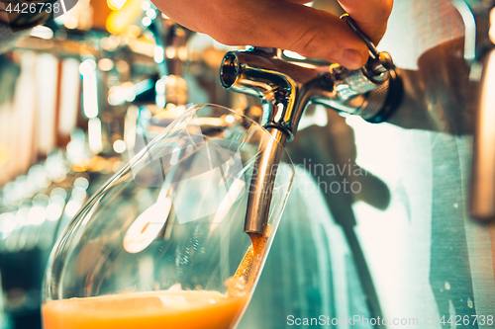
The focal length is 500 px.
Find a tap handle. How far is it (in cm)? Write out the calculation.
Position in the image: (375, 56)
Edge pixels: (346, 14), (386, 71)
Size in pixels = sqrt((386 - 346)^2 + (71 - 14)^2) = 70 px
Actual size ≈ 4.2 cm
Distance from the camera = focal length * actual size / size in pixels = 500 * 4.2 / 70 = 30.0 cm
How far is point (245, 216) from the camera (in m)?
0.27
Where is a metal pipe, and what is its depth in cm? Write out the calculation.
Position in the image: (263, 183)
Edge pixels: (251, 232), (276, 128)
Size in pixels = sqrt((276 - 251)^2 + (232 - 128)^2) = 107 px
Actual size ≈ 5.8 cm
Distance from the camera = focal length * actual size / size in pixels = 500 * 5.8 / 107 = 27.1 cm
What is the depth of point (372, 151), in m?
0.38
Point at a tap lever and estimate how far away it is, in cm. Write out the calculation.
Position in the image: (361, 36)
Edge pixels: (344, 14), (378, 56)
Size in pixels = sqrt((378 - 344)^2 + (56 - 14)^2) = 54 px
Actual size ≈ 3.2 cm
Distance from the camera = focal length * actual size / size in pixels = 500 * 3.2 / 54 = 29.6 cm
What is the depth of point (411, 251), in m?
0.34
